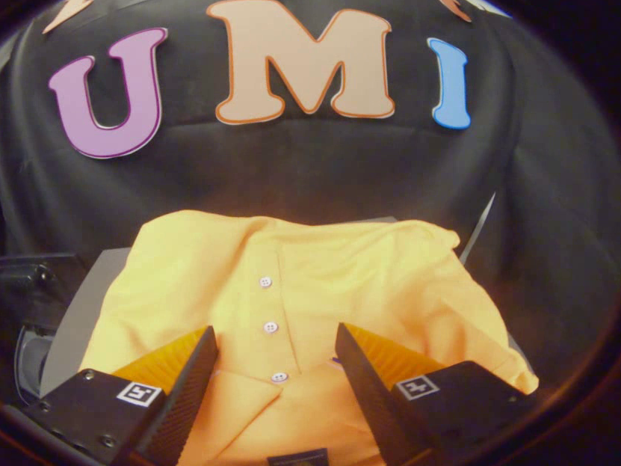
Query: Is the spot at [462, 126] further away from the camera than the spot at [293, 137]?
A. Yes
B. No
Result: A. Yes
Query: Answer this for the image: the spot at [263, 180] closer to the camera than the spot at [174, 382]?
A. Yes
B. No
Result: B. No
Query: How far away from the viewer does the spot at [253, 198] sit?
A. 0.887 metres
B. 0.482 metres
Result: B. 0.482 metres
